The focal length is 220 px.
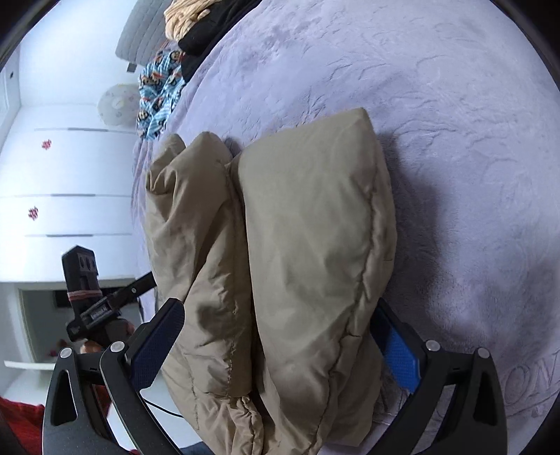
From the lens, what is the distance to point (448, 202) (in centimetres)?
9.9

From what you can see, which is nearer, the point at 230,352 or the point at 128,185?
the point at 230,352

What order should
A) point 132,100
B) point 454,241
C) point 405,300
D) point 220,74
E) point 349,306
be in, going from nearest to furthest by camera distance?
1. point 349,306
2. point 454,241
3. point 405,300
4. point 220,74
5. point 132,100

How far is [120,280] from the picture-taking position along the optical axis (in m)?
1.558

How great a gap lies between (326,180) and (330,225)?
0.71 inches

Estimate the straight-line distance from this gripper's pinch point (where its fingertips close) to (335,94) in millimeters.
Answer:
176

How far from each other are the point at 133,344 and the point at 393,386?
0.159 meters

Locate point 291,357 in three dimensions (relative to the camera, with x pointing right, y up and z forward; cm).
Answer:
(0.7, -5.1, 8.3)

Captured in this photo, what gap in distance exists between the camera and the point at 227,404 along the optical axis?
125 mm

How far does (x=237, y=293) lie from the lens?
0.402 feet

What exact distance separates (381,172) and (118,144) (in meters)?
2.499

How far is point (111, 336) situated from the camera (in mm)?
202

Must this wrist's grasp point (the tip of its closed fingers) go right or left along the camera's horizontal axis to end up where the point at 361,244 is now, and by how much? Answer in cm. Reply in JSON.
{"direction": "right", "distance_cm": 3.1}

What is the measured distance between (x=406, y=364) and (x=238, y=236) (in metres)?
0.110

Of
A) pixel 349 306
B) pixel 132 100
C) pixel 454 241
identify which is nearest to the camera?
pixel 349 306

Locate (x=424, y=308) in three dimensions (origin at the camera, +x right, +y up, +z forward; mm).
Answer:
(96, -44, 108)

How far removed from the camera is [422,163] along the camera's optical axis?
11.0 centimetres

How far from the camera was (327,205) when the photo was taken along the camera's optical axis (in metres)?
0.080

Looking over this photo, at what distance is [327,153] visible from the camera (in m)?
0.082

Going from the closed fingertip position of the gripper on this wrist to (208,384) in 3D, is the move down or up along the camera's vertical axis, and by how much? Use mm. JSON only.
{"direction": "down", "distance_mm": 60}

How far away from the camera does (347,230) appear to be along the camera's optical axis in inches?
3.00

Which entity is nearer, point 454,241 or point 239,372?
point 454,241

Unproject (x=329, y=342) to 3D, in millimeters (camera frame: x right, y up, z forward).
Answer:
(22, -40, 75)

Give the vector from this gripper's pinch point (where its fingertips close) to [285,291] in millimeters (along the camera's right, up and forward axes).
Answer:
(3, 16, -44)

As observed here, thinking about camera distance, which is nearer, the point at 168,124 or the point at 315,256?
the point at 315,256

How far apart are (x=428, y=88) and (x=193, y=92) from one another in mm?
551

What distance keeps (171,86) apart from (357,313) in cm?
82.8
